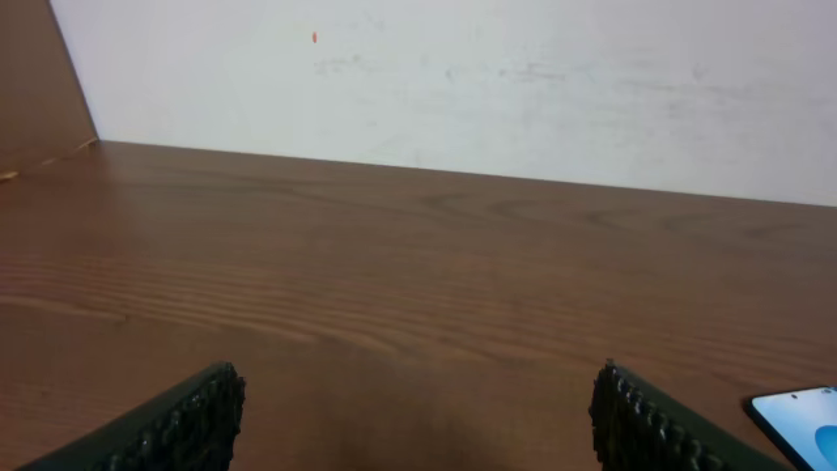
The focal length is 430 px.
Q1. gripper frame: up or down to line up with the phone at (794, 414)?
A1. Down.

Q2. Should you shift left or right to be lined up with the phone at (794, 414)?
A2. Right.

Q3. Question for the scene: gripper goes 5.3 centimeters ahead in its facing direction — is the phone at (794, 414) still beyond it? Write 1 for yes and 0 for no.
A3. 1

